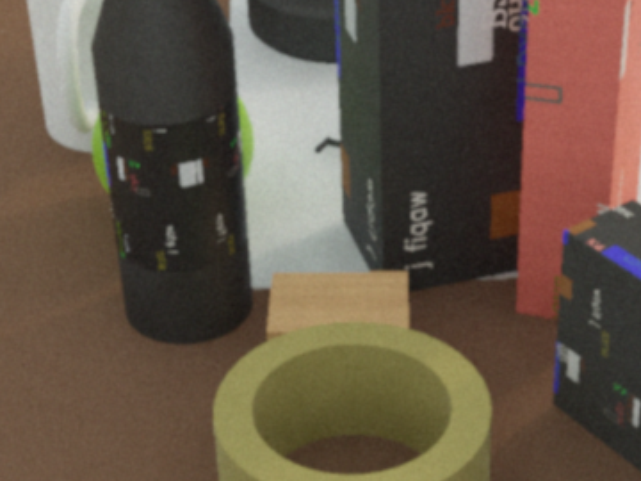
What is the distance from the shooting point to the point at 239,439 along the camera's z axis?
614 mm

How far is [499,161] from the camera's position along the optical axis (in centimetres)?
73.5

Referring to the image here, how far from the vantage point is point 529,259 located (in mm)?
728

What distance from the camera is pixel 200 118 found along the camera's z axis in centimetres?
67.5

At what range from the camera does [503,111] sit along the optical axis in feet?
2.365

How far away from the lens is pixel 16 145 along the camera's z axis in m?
0.888
